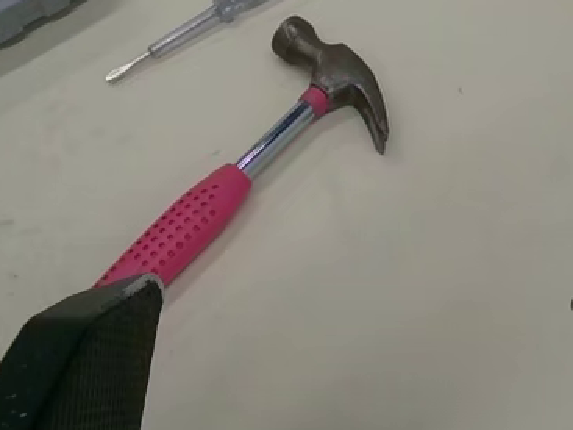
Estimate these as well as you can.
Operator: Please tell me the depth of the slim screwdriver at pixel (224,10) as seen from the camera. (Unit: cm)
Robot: ~30.3 cm
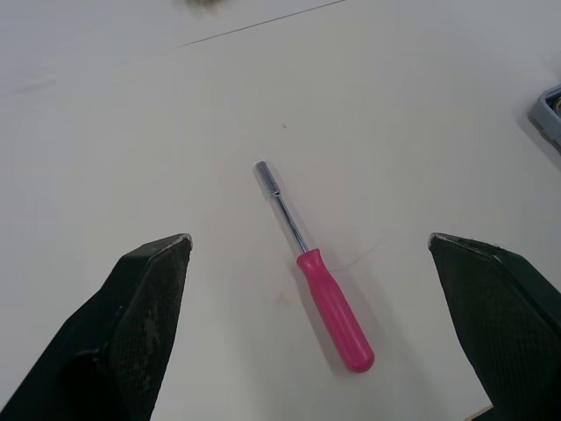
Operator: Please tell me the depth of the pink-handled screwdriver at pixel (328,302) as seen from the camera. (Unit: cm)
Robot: ~23.4 cm
